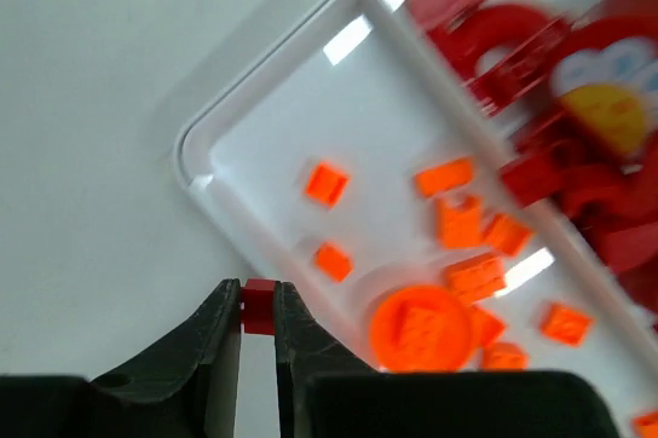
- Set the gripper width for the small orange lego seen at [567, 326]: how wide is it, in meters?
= 0.019
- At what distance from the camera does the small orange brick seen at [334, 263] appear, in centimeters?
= 21.6
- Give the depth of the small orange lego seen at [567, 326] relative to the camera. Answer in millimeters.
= 218
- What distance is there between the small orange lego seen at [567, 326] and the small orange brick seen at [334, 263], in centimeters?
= 11.3
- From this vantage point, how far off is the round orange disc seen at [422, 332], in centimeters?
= 21.3
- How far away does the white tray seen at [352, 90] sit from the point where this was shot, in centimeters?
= 21.4
